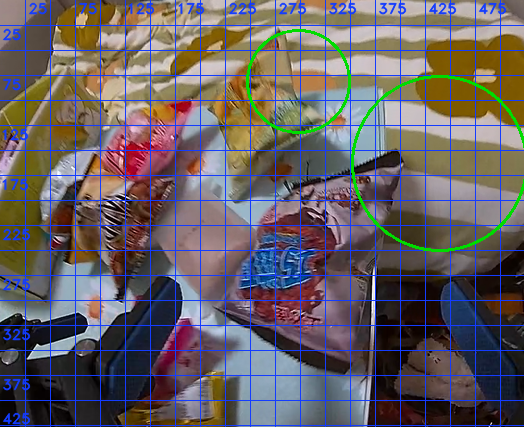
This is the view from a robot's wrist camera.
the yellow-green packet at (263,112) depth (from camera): 0.242 m
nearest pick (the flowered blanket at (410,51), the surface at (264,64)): the surface at (264,64)
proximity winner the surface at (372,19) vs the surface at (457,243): the surface at (457,243)
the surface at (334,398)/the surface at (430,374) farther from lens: the surface at (430,374)
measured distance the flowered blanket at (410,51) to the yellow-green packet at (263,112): 0.495 m
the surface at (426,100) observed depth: 0.467 m
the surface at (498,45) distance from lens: 0.424 m
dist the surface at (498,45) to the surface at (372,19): 0.323 m
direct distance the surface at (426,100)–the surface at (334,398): 0.499 m
